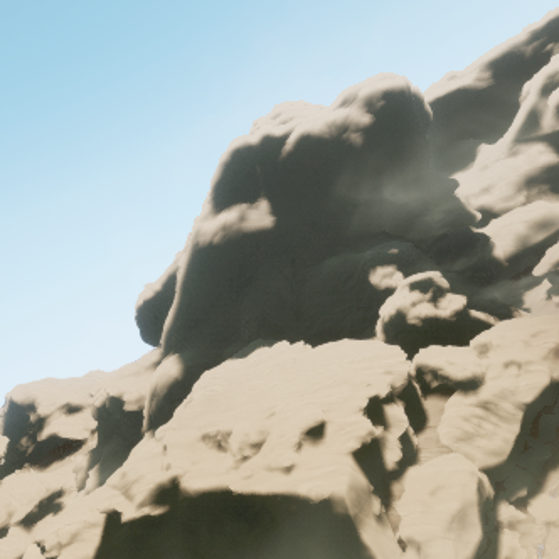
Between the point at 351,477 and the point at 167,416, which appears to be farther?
the point at 167,416

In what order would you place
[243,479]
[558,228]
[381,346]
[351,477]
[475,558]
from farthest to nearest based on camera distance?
[558,228]
[381,346]
[243,479]
[351,477]
[475,558]

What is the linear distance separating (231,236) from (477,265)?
31.3 m

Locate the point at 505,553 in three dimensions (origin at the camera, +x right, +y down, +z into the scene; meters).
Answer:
(14.04, 17.44, 36.15)

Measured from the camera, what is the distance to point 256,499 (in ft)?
130

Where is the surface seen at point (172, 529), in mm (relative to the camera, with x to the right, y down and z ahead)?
(-8967, 20547, 42835)

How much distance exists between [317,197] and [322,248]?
27.7 feet

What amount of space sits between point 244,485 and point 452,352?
22.8 meters

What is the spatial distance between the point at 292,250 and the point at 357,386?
3363 centimetres

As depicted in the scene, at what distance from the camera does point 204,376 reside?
2422 inches

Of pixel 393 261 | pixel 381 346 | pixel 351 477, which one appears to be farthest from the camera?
pixel 393 261

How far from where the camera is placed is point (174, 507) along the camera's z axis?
4185 centimetres

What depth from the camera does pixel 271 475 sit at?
1588 inches

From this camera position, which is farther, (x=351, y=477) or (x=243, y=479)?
(x=243, y=479)

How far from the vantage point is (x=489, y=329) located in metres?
56.6

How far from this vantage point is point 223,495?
41082mm

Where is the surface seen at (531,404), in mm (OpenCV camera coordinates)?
(19222, 9895, 45141)

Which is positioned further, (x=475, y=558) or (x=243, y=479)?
(x=243, y=479)

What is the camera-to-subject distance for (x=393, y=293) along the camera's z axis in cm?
6313

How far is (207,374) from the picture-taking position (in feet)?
197

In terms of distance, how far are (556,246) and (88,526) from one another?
5785cm

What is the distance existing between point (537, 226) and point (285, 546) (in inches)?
2348

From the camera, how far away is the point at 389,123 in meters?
80.5
